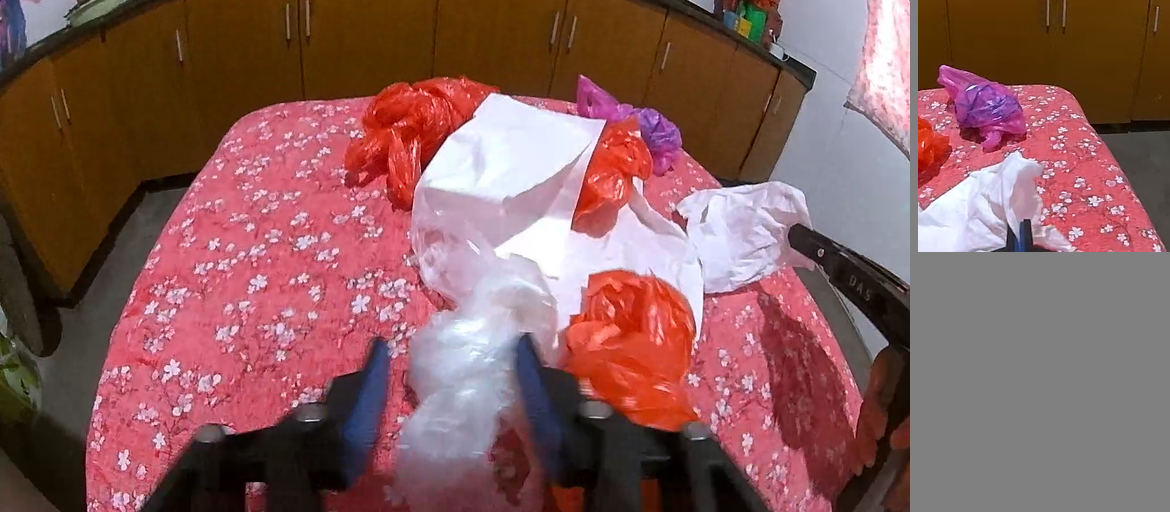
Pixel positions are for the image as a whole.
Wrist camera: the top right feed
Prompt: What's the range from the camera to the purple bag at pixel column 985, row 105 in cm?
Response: 26.7 centimeters

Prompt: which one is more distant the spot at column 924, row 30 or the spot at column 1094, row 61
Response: The spot at column 1094, row 61

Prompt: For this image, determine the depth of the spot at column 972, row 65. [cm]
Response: 100.9 centimeters

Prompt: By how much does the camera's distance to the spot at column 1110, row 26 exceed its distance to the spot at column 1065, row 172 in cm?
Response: 76.3 centimeters

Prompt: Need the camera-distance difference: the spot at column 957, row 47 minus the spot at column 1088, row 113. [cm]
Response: -23.1 centimeters

